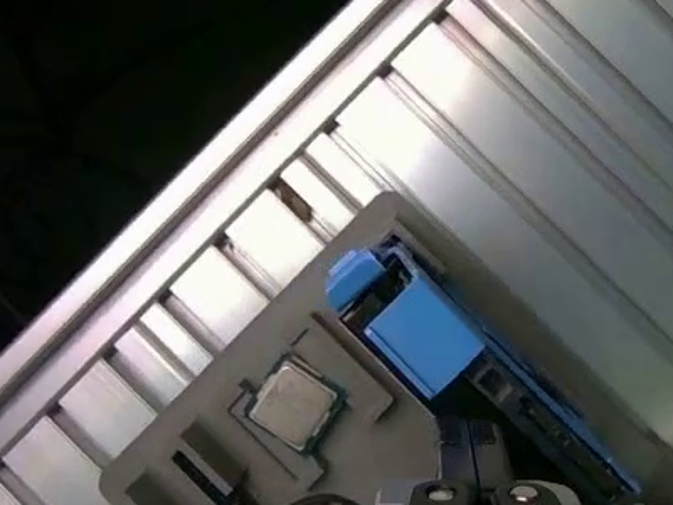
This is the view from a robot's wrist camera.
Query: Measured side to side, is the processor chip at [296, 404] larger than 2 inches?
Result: no
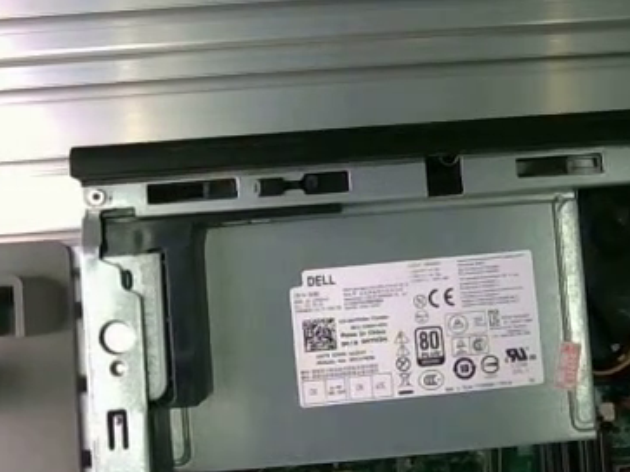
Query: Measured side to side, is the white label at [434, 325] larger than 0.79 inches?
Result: yes
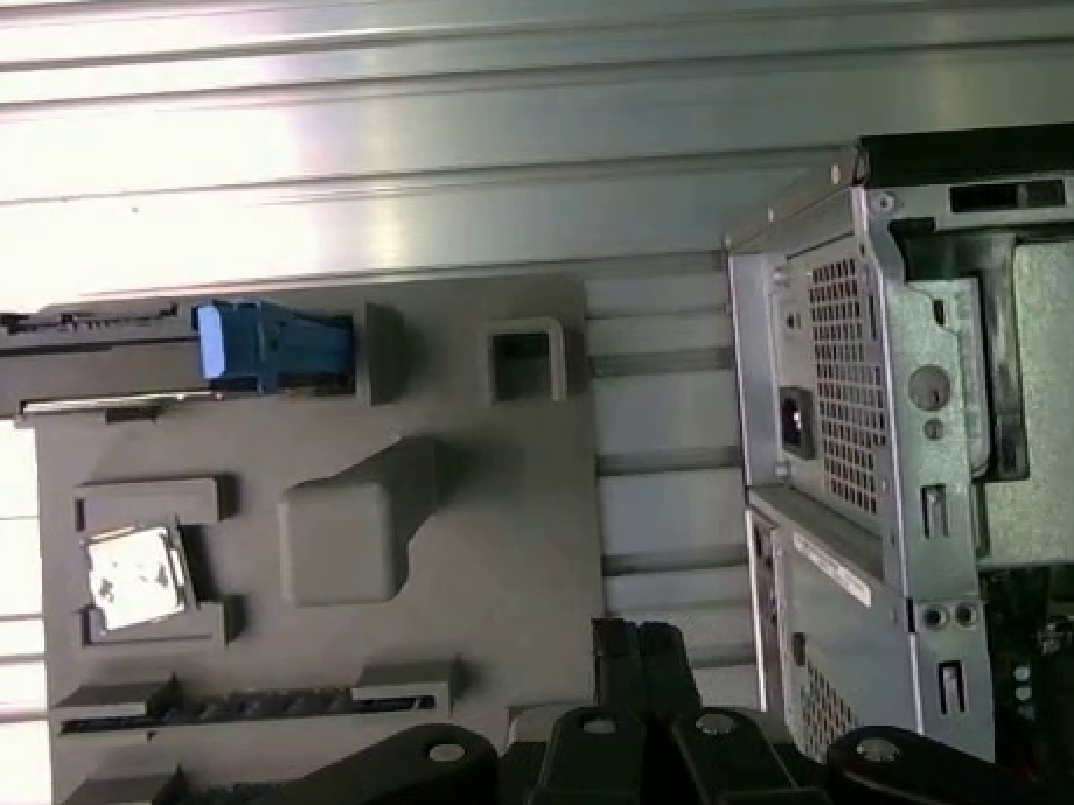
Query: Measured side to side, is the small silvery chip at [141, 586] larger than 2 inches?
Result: no
